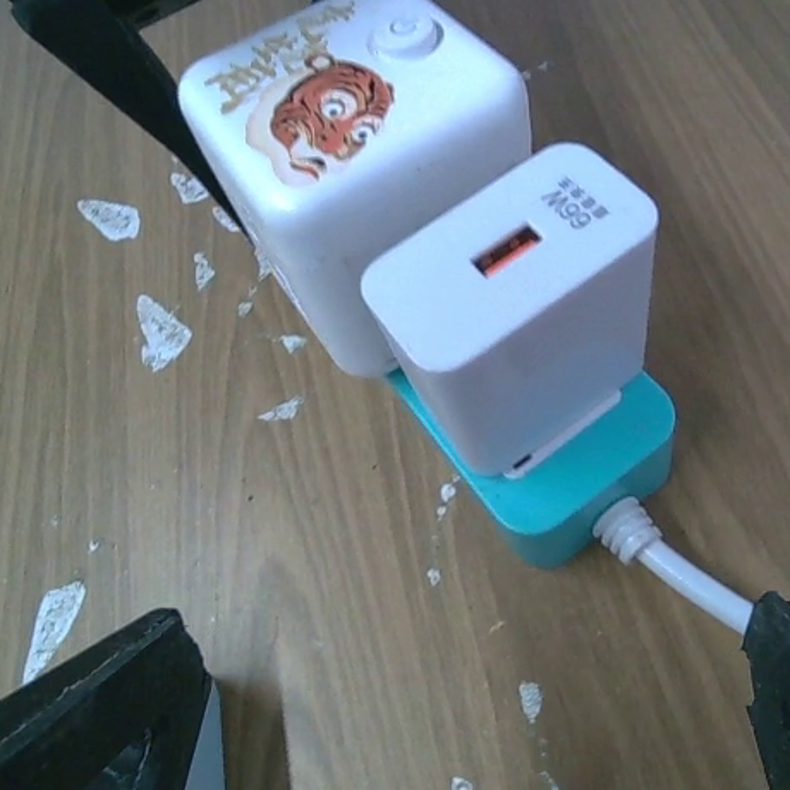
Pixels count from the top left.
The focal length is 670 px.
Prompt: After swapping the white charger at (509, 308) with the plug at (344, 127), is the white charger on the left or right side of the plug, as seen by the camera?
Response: Left.

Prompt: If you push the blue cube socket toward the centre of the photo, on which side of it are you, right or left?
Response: Right.

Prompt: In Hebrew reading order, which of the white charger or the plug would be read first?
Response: The white charger.

